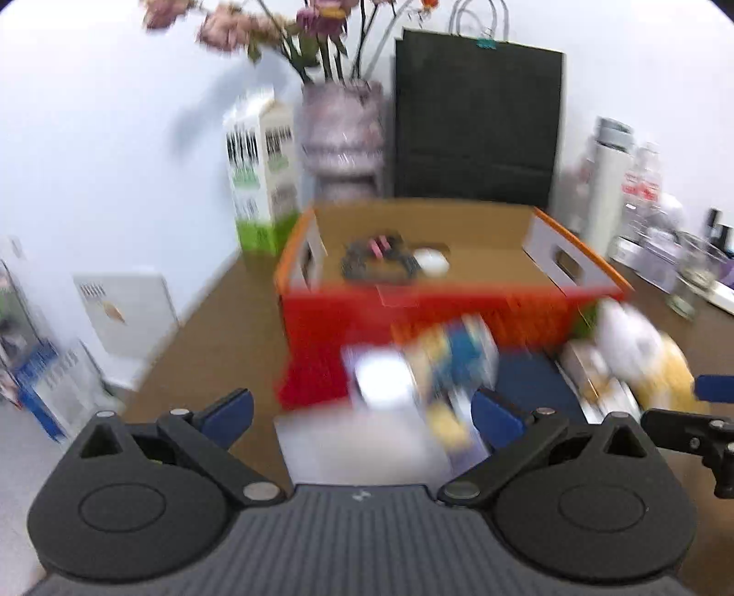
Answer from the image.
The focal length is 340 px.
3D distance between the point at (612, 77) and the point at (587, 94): 78 mm
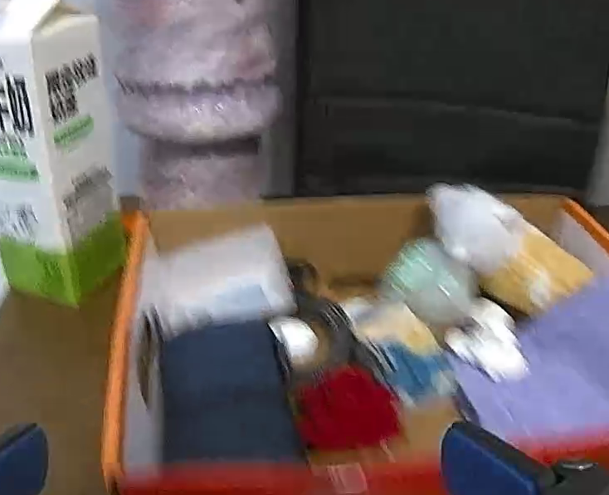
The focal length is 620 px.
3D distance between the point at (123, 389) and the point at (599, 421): 268 mm
